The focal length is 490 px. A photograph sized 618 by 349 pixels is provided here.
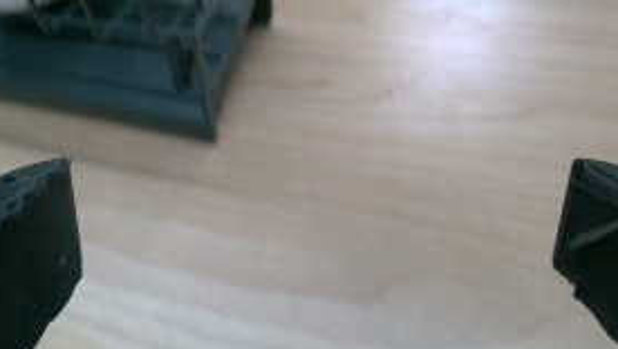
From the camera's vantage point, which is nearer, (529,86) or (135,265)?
(135,265)

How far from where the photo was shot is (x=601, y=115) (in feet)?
0.755

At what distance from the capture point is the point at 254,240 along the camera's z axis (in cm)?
19.3

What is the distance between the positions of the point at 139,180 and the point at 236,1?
0.098m

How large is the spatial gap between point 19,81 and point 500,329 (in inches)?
9.27

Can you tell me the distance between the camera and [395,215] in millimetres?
199

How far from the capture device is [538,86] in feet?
0.795

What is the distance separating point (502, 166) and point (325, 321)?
0.102m

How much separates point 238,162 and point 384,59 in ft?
0.323

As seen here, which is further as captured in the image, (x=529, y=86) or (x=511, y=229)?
(x=529, y=86)

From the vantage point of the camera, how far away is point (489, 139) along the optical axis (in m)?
0.222

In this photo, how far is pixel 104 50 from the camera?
228 millimetres

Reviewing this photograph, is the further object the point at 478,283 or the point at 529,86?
the point at 529,86

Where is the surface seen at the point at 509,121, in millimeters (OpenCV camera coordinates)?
(91, -25, 229)

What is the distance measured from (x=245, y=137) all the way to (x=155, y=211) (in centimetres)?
5.4

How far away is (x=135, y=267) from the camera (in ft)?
0.610

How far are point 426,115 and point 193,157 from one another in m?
0.110

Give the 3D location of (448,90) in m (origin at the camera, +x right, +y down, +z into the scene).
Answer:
(0.068, -0.041, 0.242)

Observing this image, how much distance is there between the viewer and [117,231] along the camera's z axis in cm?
19.5

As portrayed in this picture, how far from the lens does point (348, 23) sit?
27.6 cm

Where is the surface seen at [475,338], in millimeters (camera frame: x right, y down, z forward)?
(55, 55, 171)
